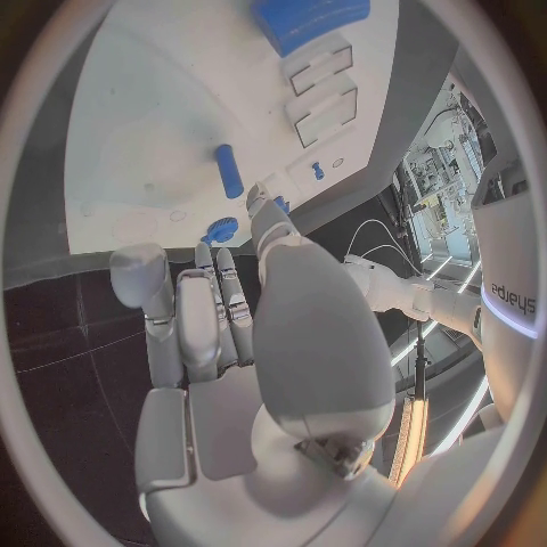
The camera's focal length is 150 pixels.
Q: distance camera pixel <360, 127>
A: That's 15.7 cm.
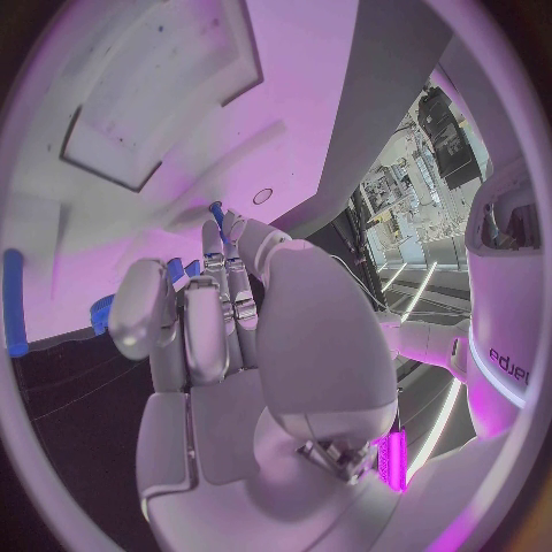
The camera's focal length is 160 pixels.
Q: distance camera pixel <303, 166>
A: That's 14.8 cm.
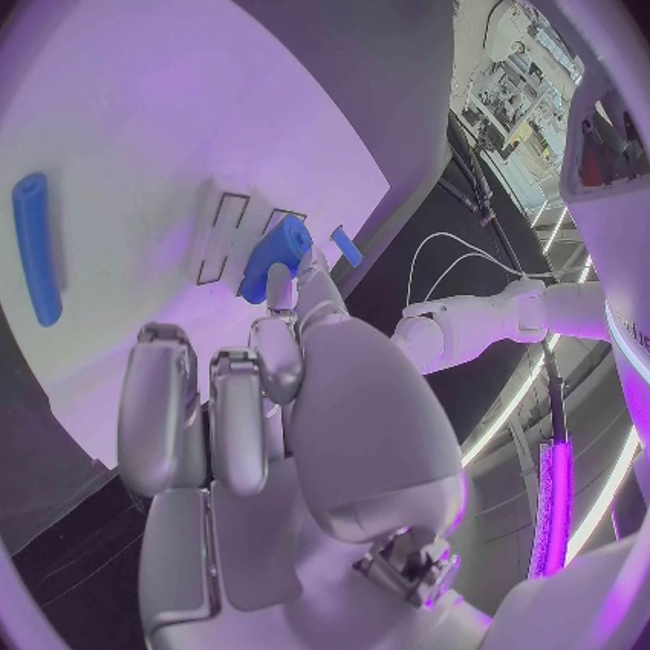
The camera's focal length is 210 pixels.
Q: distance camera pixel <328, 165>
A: That's 15.3 cm.
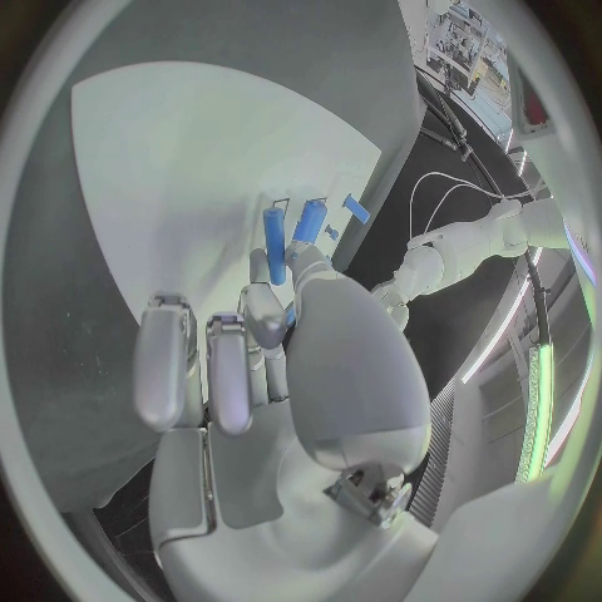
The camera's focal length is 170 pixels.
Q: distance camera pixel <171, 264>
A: That's 9.3 cm.
